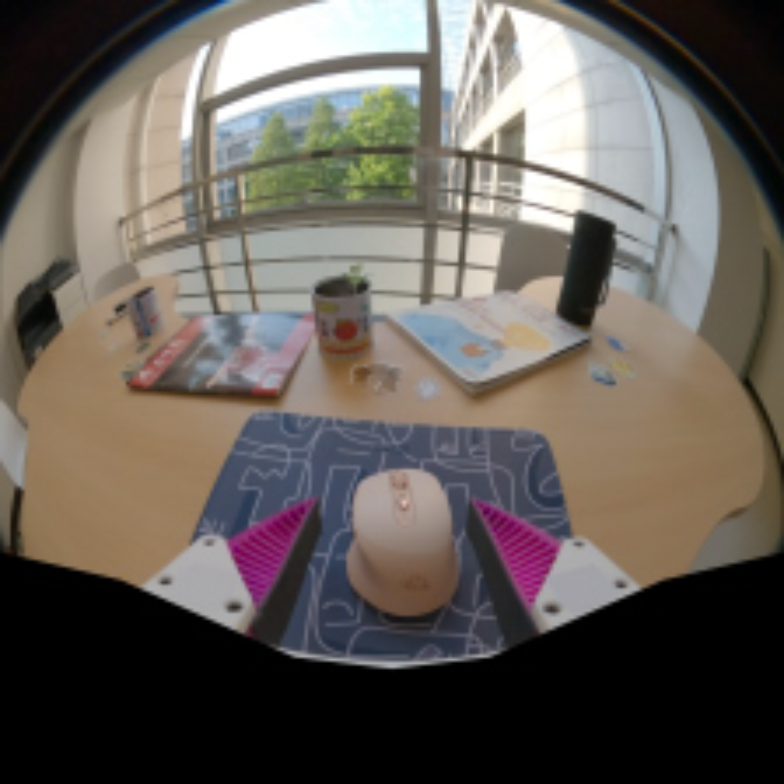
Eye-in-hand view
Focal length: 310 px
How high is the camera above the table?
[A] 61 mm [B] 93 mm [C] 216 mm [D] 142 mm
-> [C]
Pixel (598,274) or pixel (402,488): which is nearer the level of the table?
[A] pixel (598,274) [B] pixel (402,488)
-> [B]
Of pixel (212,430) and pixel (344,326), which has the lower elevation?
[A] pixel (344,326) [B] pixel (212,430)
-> [B]
